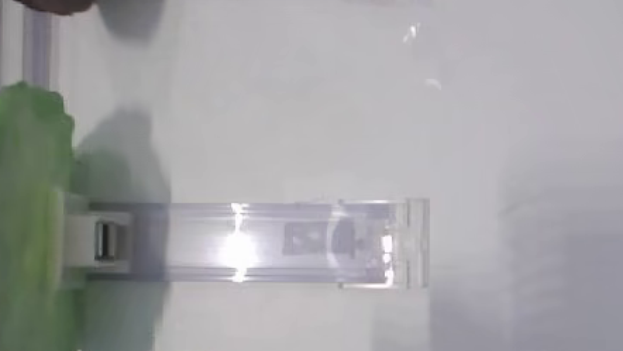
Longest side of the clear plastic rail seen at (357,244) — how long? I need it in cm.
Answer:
14.4 centimetres.
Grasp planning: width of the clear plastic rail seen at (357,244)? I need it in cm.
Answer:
3.4 centimetres.
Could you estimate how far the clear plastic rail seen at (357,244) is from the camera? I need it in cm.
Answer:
29.8 centimetres.
